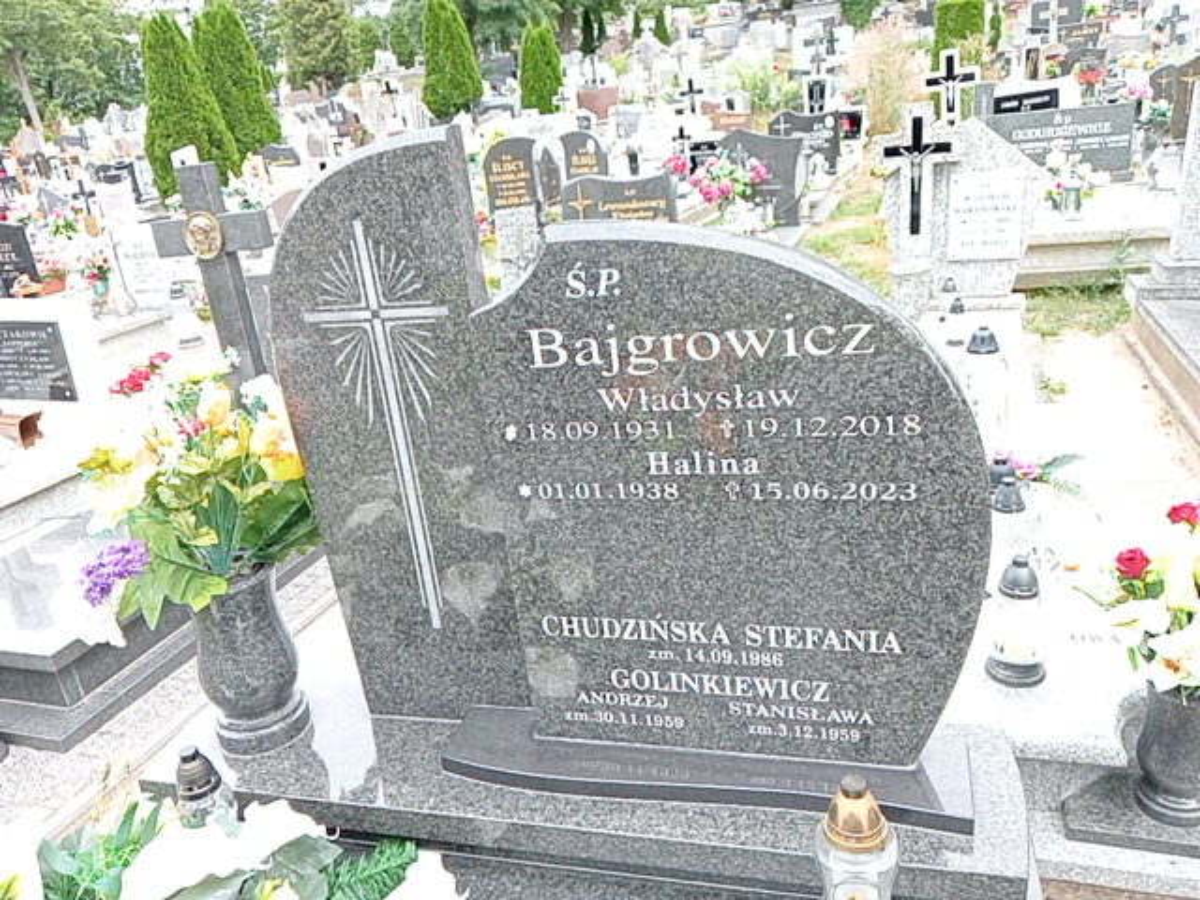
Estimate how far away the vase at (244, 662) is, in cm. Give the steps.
Edge pixels: (236, 579), (283, 748)
True size ~ 25.2 cm
Size in the image = sqrt((283 - 236)**2 + (748 - 579)**2) = 175 px
Focal length ~ 970 px
Depth = focal length * true size / size in the image = 970 * 25.2 / 175 = 139.7 cm
